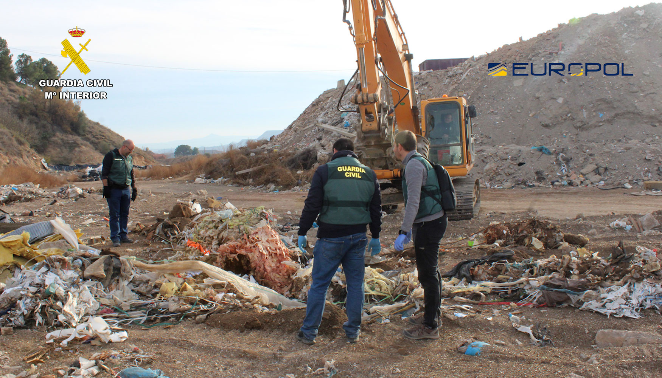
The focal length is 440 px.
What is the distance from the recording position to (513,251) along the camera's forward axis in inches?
217

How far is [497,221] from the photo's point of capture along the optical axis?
28.5 feet

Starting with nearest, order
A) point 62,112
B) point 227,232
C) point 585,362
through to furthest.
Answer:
point 585,362
point 227,232
point 62,112

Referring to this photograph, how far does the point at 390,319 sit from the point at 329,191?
149 cm

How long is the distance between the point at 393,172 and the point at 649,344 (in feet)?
18.5

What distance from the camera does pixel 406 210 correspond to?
3.45 m

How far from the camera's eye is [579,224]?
314 inches

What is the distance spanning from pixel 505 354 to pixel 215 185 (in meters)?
19.0

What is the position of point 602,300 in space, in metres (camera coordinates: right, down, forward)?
(2.49, 1.02, 4.01)

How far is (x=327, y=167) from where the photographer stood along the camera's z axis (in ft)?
11.5

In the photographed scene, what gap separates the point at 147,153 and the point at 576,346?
55.0 m

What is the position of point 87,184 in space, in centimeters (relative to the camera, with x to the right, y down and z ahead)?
(-1221, -24, 2195)

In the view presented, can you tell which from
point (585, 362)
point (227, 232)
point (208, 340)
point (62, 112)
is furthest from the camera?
point (62, 112)

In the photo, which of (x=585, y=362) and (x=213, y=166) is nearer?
(x=585, y=362)

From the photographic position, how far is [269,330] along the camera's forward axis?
3.83 meters

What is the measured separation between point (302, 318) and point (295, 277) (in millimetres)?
1158

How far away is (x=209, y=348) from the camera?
3.48m

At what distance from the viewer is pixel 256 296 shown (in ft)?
15.2

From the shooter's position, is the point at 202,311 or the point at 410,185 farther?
the point at 202,311

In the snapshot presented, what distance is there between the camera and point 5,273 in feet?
15.0

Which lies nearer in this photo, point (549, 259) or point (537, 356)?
point (537, 356)

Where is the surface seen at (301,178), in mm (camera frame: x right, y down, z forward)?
(-1235, -417, 18172)

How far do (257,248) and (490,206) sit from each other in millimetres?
7564
